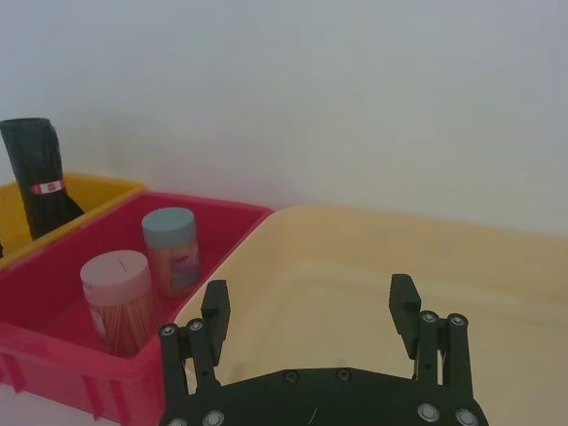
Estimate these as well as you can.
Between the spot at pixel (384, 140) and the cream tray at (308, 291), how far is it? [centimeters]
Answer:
approx. 17cm
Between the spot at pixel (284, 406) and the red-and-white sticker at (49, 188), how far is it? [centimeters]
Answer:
approx. 42cm
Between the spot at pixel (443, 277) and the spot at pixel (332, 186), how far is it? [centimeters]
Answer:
approx. 15cm
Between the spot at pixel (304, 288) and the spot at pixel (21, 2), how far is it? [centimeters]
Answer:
approx. 46cm
